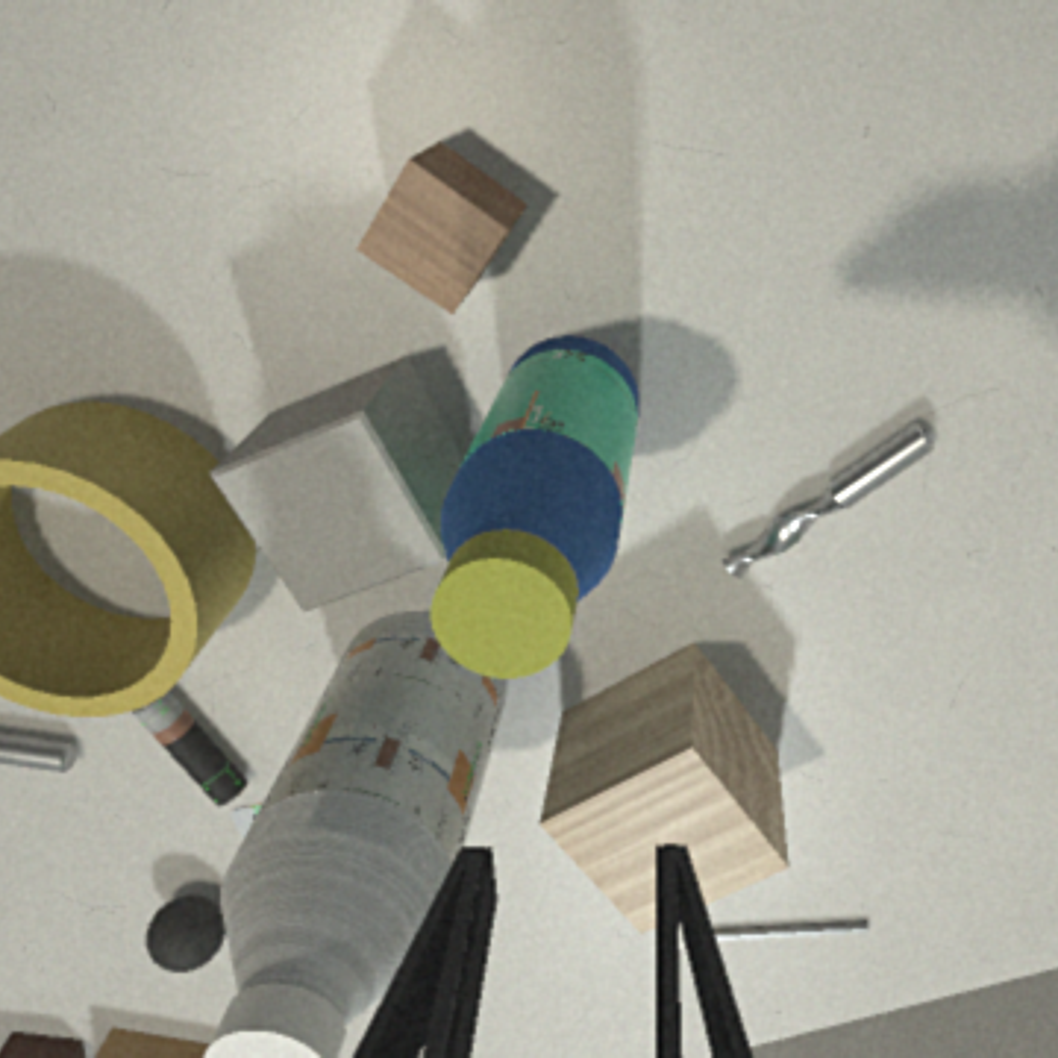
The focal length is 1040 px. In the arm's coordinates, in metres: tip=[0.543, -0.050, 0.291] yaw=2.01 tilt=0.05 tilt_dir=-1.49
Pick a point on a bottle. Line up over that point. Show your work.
Bottle: pixel (536, 506)
Spot straight below the gripper: (655, 328)
Error right in the picture ≈ -0.022 m
Error up in the picture ≈ -0.009 m
Picture right, in the arm's axes = (cos(yaw), sin(yaw)) = (cos(2.01), sin(2.01)) = (-0.425, 0.905)
Picture up, in the arm's axes = (-sin(yaw), cos(yaw)) = (-0.905, -0.425)
Move = error right · picture right + error up · picture up = -0.022 · (-0.425, 0.905) + (-0.009) · (-0.905, -0.425) = (0.017, -0.016) m
Goal = tip + move = (0.543, -0.050) + (0.017, -0.016) = (0.560, -0.066) m
Length of the move = √(0.017² + (-0.016)²) = 0.023 m
Lined up before the move (within 0.02 m)? 0.023 ≥ 0.02, so no
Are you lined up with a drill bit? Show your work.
Drill bit: pixel (839, 495)
Spot straight below the gripper: (655, 328)
Error right in the picture ≈ 0.060 m
Error up in the picture ≈ -0.053 m
Picture right, in the arm's axes = (cos(yaw), sin(yaw)) = (cos(2.01), sin(2.01)) = (-0.425, 0.905)
Picture up, in the arm's axes = (-sin(yaw), cos(yaw)) = (-0.905, -0.425)
Move = error right · picture right + error up · picture up = 0.060 · (-0.425, 0.905) + (-0.053) · (-0.905, -0.425) = (0.022, 0.077) m
Goal = tip + move = (0.543, -0.050) + (0.022, 0.077) = (0.565, 0.027) m
Length of the move = √(0.022² + 0.077²) = 0.080 m
Lined up (within 0.02 m)? 0.080 ≥ 0.02, so no
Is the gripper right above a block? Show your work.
Block: pixel (442, 224)
Spot straight below the gripper: (655, 328)
Error right in the picture ≈ -0.055 m
Error up in the picture ≈ 0.038 m
Picture right, in the arm's axes = (cos(yaw), sin(yaw)) = (cos(2.01), sin(2.01)) = (-0.425, 0.905)
Picture up, in the arm's axes = (-sin(yaw), cos(yaw)) = (-0.905, -0.425)
Move = error right · picture right + error up · picture up = -0.055 · (-0.425, 0.905) + 0.038 · (-0.905, -0.425) = (-0.011, -0.066) m
Goal = tip + move = (0.543, -0.050) + (-0.011, -0.066) = (0.532, -0.116) m
Length of the move = √((-0.011)² + (-0.066)²) = 0.067 m
Lined up (within 0.02 m)? 0.067 ≥ 0.02, so no
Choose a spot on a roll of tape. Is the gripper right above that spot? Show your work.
Roll of tape: pixel (24, 609)
Spot straight below the gripper: (655, 328)
Error right in the picture ≈ -0.216 m
Error up in the picture ≈ -0.095 m
Picture right, in the arm's axes = (cos(yaw), sin(yaw)) = (cos(2.01), sin(2.01)) = (-0.425, 0.905)
Picture up, in the arm's axes = (-sin(yaw), cos(yaw)) = (-0.905, -0.425)
Move = error right · picture right + error up · picture up = -0.216 · (-0.425, 0.905) + (-0.095) · (-0.905, -0.425) = (0.178, -0.155) m
Goal = tip + move = (0.543, -0.050) + (0.178, -0.155) = (0.721, -0.205) m
Length of the move = √(0.178² + (-0.155)²) = 0.236 m
Lined up (within 0.02 m)? 0.236 ≥ 0.02, so no
